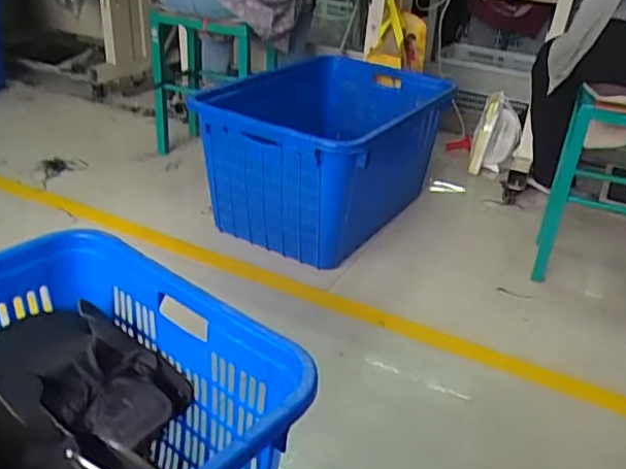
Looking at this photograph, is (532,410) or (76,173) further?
(76,173)

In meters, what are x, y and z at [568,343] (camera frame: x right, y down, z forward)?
(0.602, 0.257, 1.393)

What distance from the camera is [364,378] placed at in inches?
49.13

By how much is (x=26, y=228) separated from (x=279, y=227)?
0.725 metres

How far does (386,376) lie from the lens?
1254mm

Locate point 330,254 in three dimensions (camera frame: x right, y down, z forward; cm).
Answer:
(5.0, 5.6, 171.3)

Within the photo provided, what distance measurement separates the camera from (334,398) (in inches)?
46.78

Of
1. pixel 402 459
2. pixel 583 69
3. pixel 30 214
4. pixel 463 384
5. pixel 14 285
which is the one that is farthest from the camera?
pixel 30 214

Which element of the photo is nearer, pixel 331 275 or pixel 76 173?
pixel 331 275

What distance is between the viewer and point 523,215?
2.058 m

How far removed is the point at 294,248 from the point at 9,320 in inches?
33.15

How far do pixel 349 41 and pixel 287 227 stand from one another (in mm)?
1362

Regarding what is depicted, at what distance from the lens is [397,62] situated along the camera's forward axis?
211.9 cm

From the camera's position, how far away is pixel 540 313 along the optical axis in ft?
4.928

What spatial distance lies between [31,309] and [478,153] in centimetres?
171.1

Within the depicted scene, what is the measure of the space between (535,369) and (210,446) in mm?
758

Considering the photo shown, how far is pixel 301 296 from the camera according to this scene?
150.1 centimetres

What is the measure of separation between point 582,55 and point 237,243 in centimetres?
106.3

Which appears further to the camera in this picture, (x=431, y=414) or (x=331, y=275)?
(x=331, y=275)

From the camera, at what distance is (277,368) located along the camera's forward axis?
751 millimetres

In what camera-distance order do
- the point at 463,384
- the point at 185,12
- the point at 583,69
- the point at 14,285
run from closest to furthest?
the point at 14,285 → the point at 463,384 → the point at 583,69 → the point at 185,12

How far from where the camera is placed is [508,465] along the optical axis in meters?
1.121

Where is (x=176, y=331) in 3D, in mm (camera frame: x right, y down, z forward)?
(-195, 139, 876)
